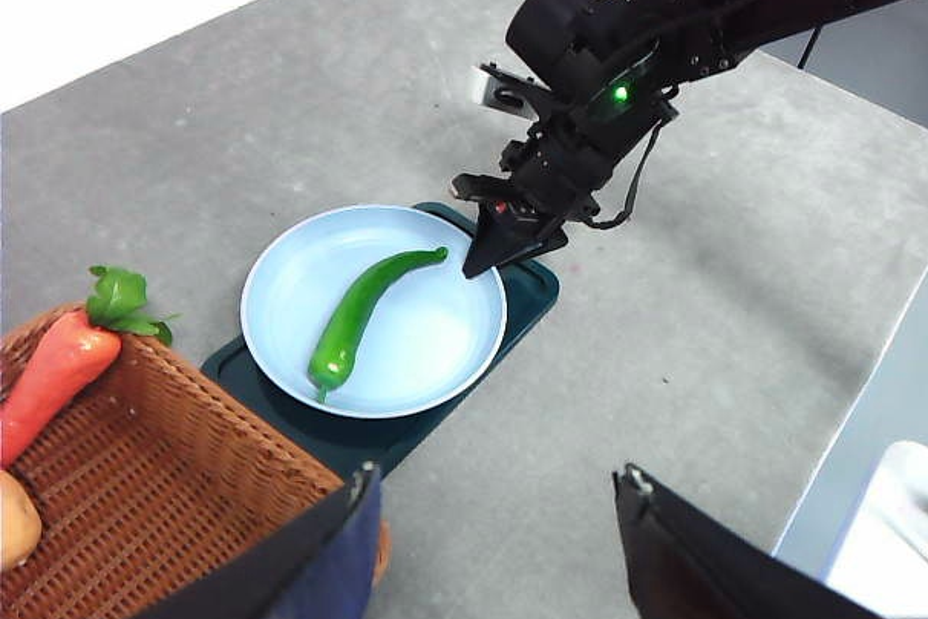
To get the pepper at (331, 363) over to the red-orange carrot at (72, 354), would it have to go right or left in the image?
Left.
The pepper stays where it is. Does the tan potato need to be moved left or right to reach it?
Right.
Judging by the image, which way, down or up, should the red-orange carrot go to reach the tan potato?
Down.
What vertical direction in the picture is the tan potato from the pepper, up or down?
Down.
